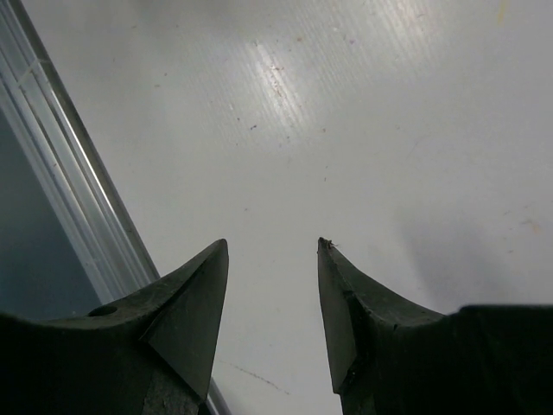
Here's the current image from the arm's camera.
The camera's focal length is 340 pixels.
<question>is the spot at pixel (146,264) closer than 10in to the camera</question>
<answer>no</answer>
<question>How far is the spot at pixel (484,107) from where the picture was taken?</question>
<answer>The spot at pixel (484,107) sits about 9.0in away.</answer>
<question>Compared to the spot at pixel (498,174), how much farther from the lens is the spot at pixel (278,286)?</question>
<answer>Looks like 3.4in.</answer>
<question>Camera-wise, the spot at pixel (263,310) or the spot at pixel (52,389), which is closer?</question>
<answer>The spot at pixel (52,389), by the look of it.</answer>
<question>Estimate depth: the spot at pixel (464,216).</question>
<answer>The spot at pixel (464,216) sits about 9.8in away.</answer>
